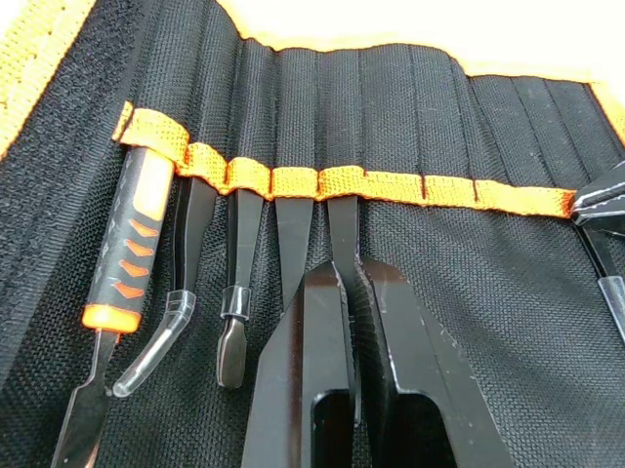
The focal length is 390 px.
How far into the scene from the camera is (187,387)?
0.09 metres

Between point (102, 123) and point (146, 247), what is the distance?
0.103ft

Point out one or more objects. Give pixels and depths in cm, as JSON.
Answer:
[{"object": "tweezer", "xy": [343, 229], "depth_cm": 10.5}]

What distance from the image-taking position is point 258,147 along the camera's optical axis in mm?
113

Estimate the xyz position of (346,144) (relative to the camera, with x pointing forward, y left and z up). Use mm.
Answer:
(117, -11, 26)

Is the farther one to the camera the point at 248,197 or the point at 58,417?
the point at 248,197

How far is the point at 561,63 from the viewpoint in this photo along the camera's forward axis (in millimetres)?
160

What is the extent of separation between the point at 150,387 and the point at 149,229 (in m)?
0.04

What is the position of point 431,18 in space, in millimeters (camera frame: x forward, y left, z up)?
(149, -47, 83)

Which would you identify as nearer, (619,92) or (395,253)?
(395,253)

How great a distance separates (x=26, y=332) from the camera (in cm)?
7.2

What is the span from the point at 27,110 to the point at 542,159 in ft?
0.48

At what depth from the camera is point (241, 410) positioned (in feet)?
0.28

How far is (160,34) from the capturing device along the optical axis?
108 mm

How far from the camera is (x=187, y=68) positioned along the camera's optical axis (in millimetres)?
110

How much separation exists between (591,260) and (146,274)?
0.13 meters

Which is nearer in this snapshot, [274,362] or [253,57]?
[274,362]

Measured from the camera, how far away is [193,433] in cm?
8.1
